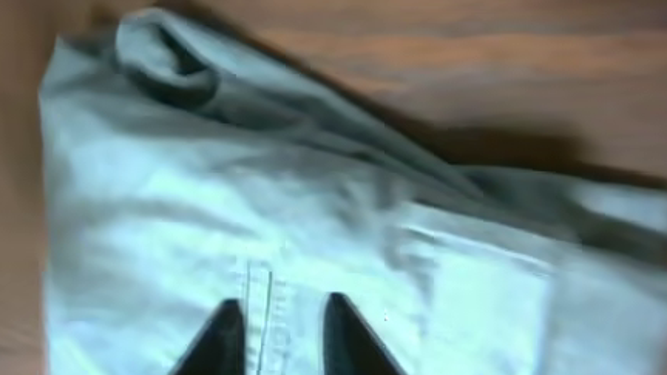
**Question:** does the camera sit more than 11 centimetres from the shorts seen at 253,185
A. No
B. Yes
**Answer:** B. Yes

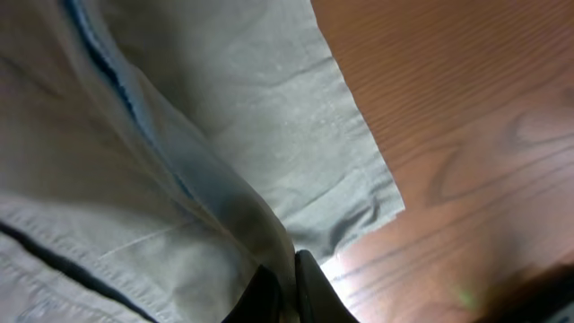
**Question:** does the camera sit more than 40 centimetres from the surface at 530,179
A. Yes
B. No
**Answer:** B. No

